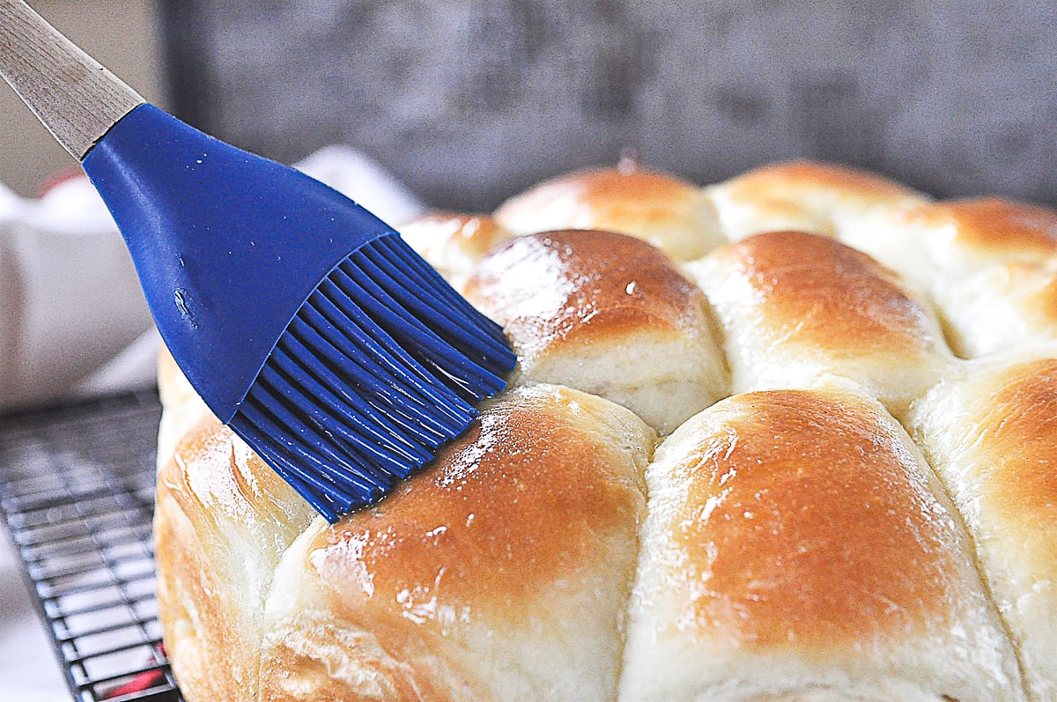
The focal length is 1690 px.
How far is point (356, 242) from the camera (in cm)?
27.8
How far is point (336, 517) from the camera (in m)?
0.261
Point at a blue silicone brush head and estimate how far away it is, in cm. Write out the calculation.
Pixel: (295, 311)
Edges: (107, 133), (438, 447)
Apparent size = √((438 - 107)² + (447 - 133)²) = 456 px
Real size ≈ 7.3 cm
Distance from the camera = focal length × real size / apparent size = 1690 × 7.3 / 456 = 27.1 cm
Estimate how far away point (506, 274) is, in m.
0.308
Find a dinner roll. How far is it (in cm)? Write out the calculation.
Pixel: (820, 318)
Edges: (687, 269), (947, 363)
Apparent size = √((947 - 687)² + (363 - 269)²) = 276 px
Real size ≈ 4.8 cm
Distance from the camera = focal length × real size / apparent size = 1690 × 4.8 / 276 = 29.4 cm
